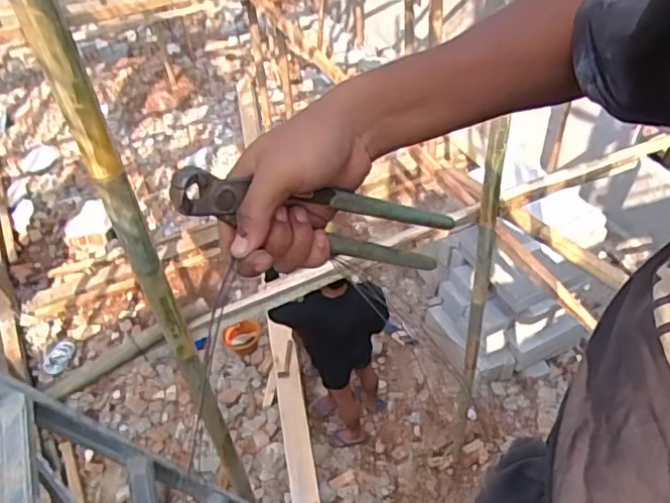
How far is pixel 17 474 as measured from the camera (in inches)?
48.17

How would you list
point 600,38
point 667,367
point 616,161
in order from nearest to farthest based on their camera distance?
1. point 667,367
2. point 600,38
3. point 616,161

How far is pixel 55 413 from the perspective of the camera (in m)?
1.48

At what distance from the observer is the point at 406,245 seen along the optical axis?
193.1cm

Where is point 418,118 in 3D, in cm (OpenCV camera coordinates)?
(5.6, -8.8, 38.9)

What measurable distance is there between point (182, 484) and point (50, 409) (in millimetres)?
536

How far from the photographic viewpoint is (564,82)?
0.41 meters

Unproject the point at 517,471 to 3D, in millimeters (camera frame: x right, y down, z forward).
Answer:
(146, 175, 456)

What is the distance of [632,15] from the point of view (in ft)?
1.10

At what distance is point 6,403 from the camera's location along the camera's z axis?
1.38 m

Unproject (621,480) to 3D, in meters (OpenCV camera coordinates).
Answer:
(0.134, 0.107, 0.266)

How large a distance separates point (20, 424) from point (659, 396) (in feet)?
4.60

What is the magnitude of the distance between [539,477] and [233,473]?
1.95 metres

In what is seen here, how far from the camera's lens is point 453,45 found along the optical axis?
400 millimetres

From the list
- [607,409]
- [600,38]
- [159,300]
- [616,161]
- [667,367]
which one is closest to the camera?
[667,367]

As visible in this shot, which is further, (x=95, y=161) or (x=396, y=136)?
(x=95, y=161)

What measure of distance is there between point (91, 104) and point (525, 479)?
1045 millimetres

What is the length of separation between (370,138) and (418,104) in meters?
0.04

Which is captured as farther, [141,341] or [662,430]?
[141,341]

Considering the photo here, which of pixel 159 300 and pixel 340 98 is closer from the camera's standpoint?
pixel 340 98

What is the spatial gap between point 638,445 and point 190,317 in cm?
158.1

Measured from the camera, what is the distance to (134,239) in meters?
1.37

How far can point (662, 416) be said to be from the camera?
238mm
